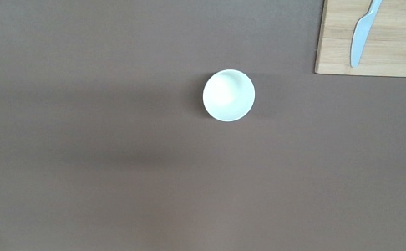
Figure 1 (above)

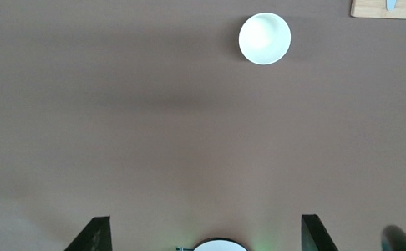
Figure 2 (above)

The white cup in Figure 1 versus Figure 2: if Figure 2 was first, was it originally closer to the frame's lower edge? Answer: No.
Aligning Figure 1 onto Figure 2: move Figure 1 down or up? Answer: Up.
